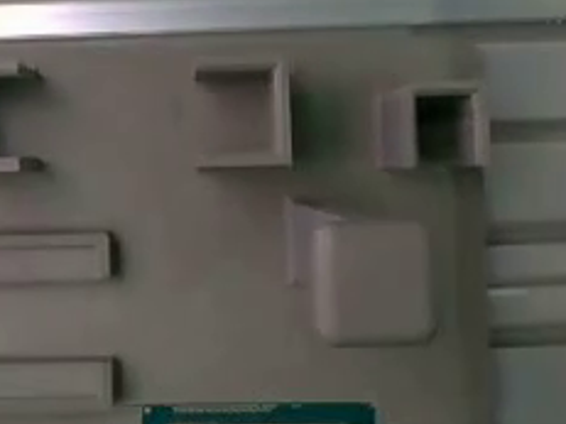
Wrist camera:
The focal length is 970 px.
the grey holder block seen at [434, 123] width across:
4.1 cm
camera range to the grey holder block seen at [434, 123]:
36.4 cm
